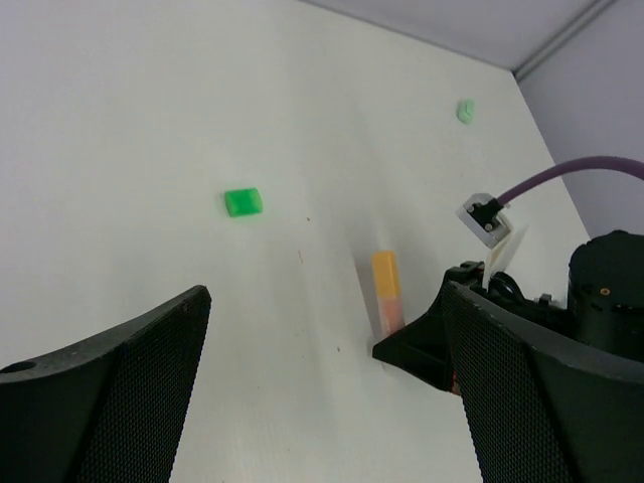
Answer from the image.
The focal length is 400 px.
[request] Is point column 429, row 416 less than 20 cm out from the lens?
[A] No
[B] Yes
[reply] [A]
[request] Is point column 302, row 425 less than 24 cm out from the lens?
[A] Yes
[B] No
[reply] [B]
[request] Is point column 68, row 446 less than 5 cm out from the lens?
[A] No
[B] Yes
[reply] [A]
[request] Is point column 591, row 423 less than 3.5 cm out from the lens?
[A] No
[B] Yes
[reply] [A]
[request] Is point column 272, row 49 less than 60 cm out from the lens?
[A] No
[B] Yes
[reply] [B]
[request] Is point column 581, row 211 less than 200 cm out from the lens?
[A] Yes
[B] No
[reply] [A]
